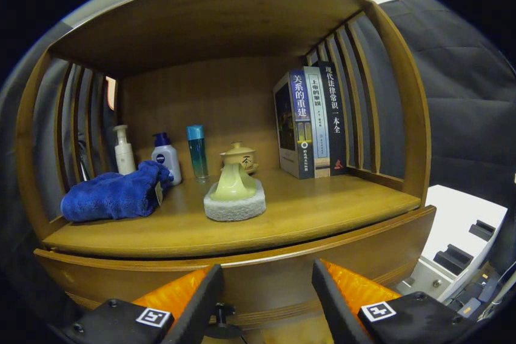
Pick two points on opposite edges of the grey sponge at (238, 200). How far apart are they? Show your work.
True span ≈ 7.0 cm
Edge pixels: (203, 203), (264, 199)
Span in pixels = sqrt((264 - 203)^2 + (203 - 199)^2) = 61 px
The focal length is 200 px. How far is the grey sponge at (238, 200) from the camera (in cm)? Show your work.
Depth = focal length * true span / span in pixels = 200 * 7.0 / 61 = 23.0 cm
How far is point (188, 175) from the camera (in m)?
0.50
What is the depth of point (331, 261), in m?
0.15
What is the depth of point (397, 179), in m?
0.25
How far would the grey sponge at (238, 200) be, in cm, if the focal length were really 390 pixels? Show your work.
Depth = focal length * true span / span in pixels = 390 * 7.0 / 61 = 44.8 cm
